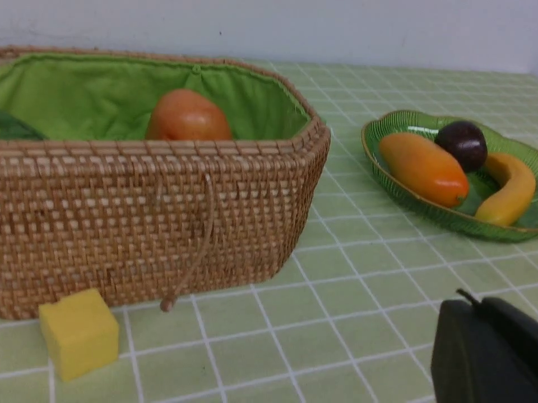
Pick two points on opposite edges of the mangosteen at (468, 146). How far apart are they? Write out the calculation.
Real size: about 6.0 cm
Opposite edges: (446, 125), (484, 162)
Apparent size = sqrt((484 - 446)^2 + (162 - 125)^2) = 53 px
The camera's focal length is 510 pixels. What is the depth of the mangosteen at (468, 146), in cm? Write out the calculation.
Depth = focal length * real size / apparent size = 510 * 6.0 / 53 = 57.7 cm
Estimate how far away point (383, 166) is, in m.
0.573
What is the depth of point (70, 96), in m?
0.403
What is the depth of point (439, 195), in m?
0.503
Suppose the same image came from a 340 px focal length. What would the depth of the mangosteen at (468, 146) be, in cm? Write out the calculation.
Depth = focal length * real size / apparent size = 340 * 6.0 / 53 = 38.5 cm
